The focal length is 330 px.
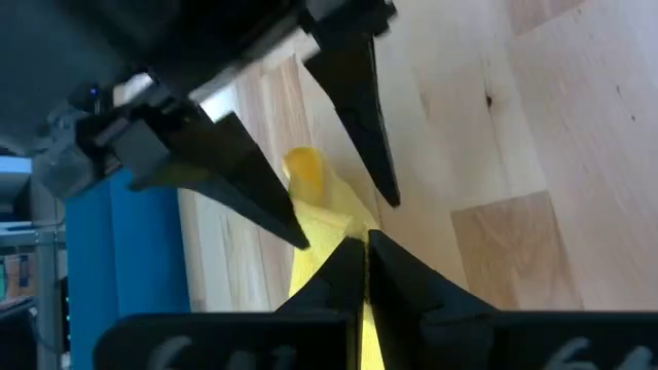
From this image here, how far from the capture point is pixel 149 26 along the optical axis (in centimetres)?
9.6

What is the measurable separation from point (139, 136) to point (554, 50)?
17.7cm

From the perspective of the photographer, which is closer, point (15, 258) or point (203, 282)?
point (203, 282)

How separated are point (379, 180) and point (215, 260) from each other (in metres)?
0.241

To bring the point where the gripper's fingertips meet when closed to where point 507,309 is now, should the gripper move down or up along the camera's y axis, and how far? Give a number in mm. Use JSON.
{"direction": "down", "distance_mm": 40}

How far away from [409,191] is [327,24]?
11.0 centimetres

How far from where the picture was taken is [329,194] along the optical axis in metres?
0.151

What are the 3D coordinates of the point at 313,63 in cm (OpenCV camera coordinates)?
(-0.6, -4.2, 11.0)

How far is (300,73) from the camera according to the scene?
9.91 inches

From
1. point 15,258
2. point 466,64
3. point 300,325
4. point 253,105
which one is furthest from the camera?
point 15,258

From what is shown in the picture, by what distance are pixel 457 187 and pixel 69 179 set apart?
0.172 meters

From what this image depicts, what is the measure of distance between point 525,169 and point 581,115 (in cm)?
3.0

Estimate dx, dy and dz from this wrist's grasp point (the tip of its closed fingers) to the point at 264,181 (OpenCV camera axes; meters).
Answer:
(-0.041, -0.022, 0.043)

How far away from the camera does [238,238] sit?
298mm

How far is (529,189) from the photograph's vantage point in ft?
0.497

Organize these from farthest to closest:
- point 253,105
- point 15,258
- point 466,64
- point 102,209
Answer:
point 15,258
point 102,209
point 253,105
point 466,64

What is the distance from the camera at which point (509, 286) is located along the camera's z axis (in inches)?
6.13

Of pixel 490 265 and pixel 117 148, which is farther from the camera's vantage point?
pixel 490 265

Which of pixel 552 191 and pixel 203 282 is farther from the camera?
pixel 203 282

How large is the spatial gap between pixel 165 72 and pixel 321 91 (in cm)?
13.7

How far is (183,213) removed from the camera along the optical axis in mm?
366

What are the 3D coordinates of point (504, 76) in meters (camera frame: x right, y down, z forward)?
(0.083, -0.054, 0.160)

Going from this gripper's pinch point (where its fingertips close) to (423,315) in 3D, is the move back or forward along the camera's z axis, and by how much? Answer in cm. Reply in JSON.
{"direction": "back", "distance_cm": 5.3}

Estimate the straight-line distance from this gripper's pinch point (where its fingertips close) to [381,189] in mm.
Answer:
34

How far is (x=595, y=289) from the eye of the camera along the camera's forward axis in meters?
0.135

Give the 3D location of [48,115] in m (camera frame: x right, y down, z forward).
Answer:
(-0.097, -0.025, 0.113)

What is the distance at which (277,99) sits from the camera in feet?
0.880
